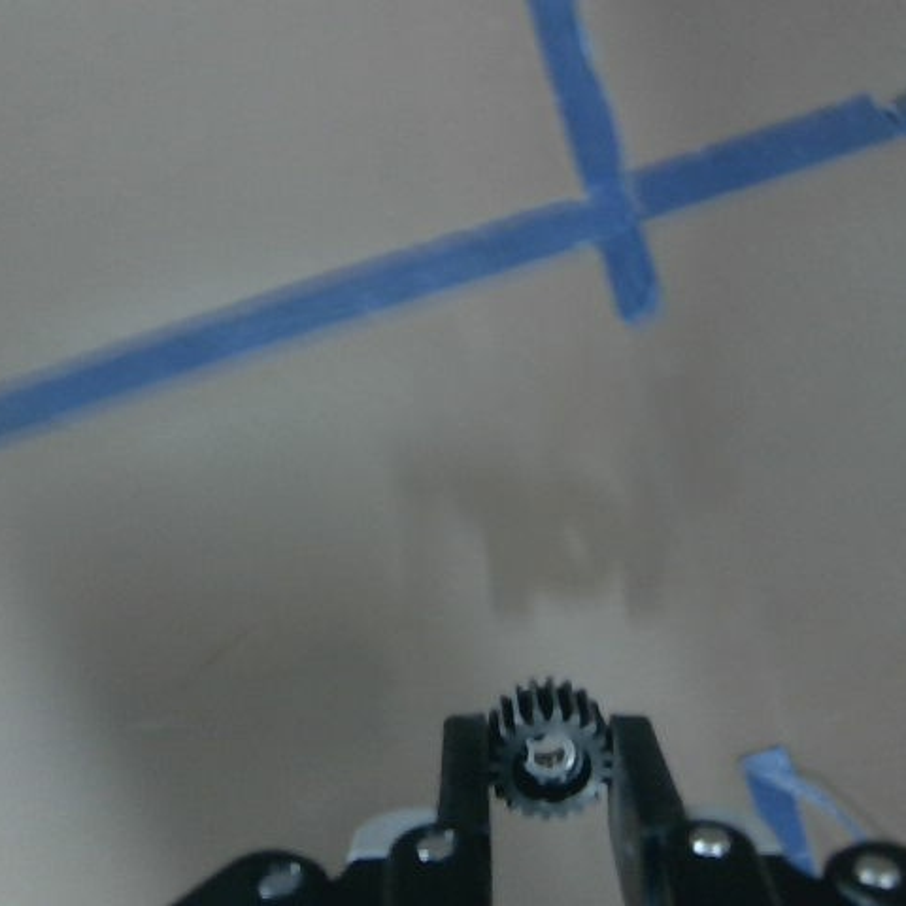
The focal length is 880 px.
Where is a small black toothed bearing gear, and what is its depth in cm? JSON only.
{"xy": [552, 744], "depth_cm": 14.5}
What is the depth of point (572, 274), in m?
0.177
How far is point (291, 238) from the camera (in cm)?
17.3
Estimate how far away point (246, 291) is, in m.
0.175
